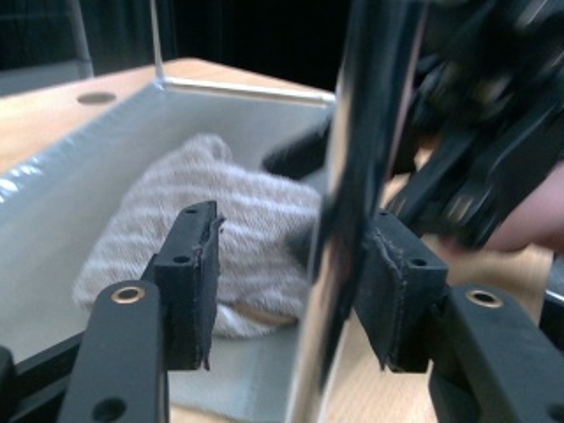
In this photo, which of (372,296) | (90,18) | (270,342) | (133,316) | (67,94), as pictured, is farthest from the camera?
(90,18)

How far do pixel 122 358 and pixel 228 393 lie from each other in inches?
5.46

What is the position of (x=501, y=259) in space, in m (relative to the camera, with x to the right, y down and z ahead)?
(0.151, 0.034, 0.280)

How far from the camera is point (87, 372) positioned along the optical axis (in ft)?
0.161

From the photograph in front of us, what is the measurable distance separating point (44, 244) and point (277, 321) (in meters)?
0.167

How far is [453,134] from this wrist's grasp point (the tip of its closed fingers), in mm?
94

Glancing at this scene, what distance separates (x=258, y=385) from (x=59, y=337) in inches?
4.17

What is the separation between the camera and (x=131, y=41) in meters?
2.041

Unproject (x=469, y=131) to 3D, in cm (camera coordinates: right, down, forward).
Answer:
(7.3, -3.2, 15.8)

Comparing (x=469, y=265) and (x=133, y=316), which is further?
(x=469, y=265)

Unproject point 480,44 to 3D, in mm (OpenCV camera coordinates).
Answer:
(69, -59, 141)

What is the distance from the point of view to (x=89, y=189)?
30.6cm

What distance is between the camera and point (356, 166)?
2.47 inches

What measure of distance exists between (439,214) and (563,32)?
0.072 metres

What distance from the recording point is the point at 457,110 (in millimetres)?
167

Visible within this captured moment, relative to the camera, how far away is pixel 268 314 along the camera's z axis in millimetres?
209

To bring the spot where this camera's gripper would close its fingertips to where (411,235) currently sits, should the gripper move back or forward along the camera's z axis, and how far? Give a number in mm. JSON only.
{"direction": "back", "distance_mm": 28}

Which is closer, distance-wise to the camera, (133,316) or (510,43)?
(133,316)

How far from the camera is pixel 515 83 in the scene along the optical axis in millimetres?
151

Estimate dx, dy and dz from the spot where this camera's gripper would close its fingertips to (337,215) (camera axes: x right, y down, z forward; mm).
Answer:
(11, -7, -46)

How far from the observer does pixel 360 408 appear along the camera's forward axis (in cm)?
17.8

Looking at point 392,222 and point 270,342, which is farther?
point 270,342

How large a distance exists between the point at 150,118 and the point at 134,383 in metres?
0.438

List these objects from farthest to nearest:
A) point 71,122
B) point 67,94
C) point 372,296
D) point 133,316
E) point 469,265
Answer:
point 67,94 → point 71,122 → point 469,265 → point 372,296 → point 133,316

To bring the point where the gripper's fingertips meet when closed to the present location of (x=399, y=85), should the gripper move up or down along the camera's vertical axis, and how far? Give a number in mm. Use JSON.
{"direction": "up", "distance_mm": 26}

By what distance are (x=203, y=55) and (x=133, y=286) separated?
60.06 inches

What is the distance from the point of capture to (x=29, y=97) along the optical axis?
0.472 meters
